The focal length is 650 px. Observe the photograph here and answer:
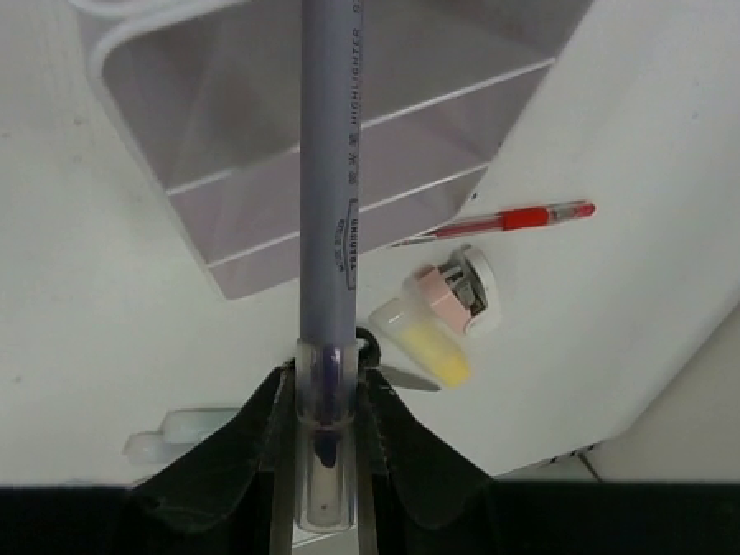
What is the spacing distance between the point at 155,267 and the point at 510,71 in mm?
206

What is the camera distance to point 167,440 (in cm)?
40.5

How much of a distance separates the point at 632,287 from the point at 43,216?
0.428 meters

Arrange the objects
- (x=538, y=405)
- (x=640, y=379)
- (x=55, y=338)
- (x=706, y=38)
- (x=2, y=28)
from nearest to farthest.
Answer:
(x=2, y=28) < (x=55, y=338) < (x=706, y=38) < (x=538, y=405) < (x=640, y=379)

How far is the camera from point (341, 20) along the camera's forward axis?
0.375 feet

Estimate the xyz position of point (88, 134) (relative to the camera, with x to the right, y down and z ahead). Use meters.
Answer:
(-0.106, -0.054, 0.237)

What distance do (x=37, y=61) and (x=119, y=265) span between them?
10.6 cm

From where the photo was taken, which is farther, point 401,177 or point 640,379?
point 640,379

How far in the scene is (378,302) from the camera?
1.302ft

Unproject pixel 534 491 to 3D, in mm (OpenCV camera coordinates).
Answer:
(8, 11, 34)

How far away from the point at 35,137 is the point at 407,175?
139 millimetres

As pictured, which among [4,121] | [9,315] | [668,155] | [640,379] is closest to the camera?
[4,121]

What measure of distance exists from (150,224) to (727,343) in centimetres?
59.2

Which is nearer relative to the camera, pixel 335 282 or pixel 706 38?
pixel 335 282

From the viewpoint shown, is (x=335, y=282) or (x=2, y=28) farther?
(x=2, y=28)

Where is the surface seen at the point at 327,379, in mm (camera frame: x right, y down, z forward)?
(-8, 20, 124)

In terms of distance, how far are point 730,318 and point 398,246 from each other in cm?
45.1

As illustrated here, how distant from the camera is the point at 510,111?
6.65 inches

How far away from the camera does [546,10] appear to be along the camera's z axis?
0.465 ft

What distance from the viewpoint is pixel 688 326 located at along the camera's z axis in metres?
0.629

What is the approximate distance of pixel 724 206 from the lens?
1.573ft

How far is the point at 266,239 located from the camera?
19.3cm

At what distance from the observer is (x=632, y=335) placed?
590 mm
